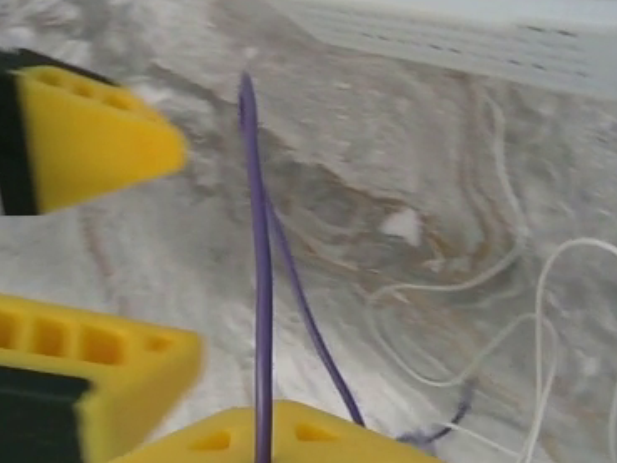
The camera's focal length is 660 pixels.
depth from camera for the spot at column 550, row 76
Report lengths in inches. 11.9 inches
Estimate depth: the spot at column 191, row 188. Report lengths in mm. 400 millimeters
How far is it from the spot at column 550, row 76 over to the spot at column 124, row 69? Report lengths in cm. 31.6 centimeters
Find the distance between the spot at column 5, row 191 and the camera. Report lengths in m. 0.235 meters
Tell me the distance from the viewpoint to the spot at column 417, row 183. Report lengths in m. 0.338 meters
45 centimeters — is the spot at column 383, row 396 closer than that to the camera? yep
